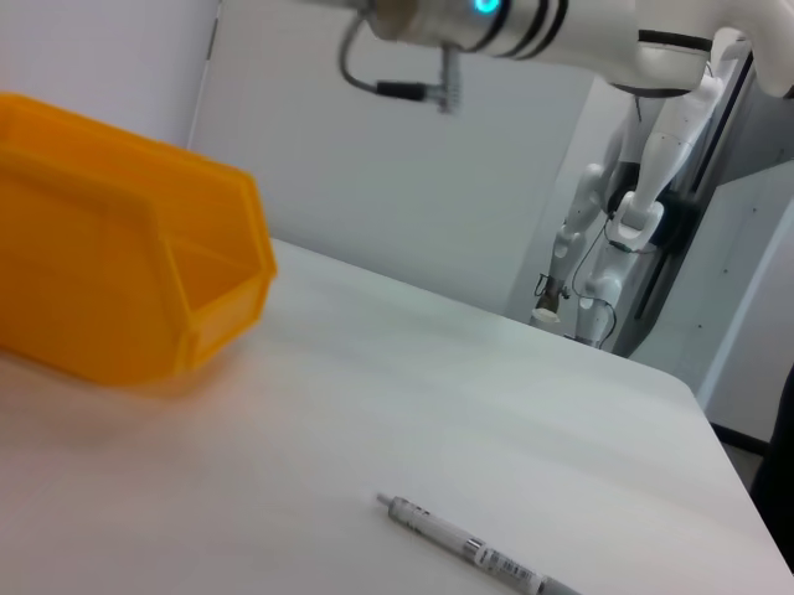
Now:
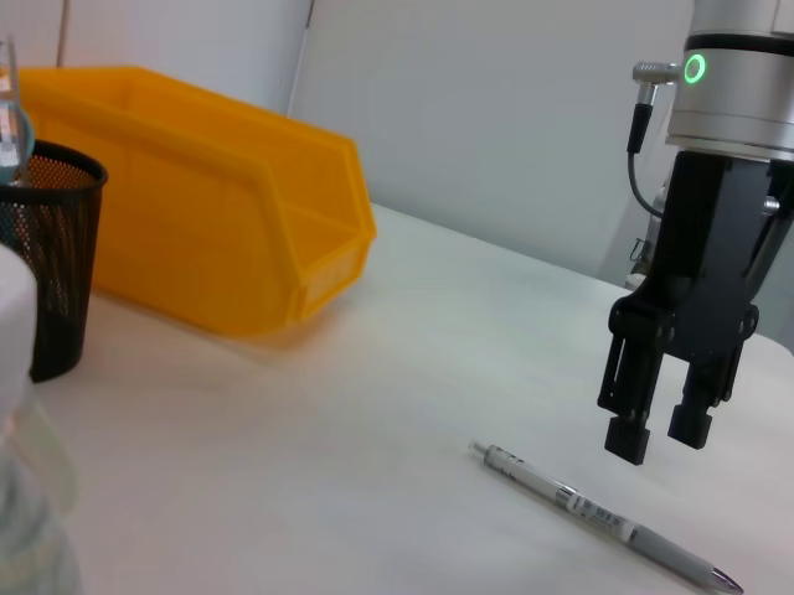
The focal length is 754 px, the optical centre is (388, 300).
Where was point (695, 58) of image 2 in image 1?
moved
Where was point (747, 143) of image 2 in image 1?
moved
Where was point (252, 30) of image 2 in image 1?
[147, 61]
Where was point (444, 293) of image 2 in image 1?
[350, 333]
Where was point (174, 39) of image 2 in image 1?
[59, 67]
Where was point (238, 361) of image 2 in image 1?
[121, 413]
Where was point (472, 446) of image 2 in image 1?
[375, 499]
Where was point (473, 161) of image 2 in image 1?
[379, 199]
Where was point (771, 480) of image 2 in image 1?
[675, 520]
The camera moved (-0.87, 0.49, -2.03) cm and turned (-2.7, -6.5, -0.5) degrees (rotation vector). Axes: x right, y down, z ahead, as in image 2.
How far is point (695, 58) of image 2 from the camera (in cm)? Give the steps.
In image 1: it moved, so can't triangulate
Estimated depth ≈ 31.0 cm
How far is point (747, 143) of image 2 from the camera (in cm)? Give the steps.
In image 1: it moved, so can't triangulate
Estimated depth ≈ 30.0 cm
